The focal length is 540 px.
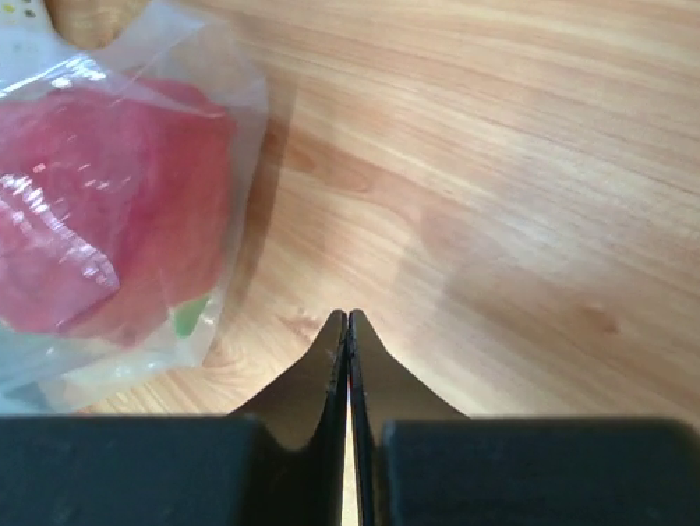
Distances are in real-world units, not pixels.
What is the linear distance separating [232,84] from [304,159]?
0.041m

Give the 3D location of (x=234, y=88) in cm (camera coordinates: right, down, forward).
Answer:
(-4.4, -6.6, 20.3)

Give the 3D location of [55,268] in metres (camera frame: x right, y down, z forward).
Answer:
(-0.091, 0.002, 0.166)

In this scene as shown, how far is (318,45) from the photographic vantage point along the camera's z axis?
0.188m

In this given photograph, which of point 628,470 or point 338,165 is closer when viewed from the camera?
point 628,470

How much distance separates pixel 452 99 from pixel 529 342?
0.237 feet

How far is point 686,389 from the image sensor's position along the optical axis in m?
0.124

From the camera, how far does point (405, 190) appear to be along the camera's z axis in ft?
0.559

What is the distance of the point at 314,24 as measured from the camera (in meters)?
0.189

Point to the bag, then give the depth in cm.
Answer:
(80, 243), 16.5 cm

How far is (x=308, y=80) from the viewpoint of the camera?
193 mm

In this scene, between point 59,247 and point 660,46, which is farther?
point 59,247

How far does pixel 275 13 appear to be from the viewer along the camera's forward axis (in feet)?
0.660

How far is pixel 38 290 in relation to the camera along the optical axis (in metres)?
0.169

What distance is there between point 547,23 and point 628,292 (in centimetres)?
7.0

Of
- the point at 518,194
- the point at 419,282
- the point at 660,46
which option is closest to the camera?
the point at 660,46

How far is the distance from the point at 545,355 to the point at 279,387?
0.084 metres

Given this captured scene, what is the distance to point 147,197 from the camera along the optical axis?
0.565 ft
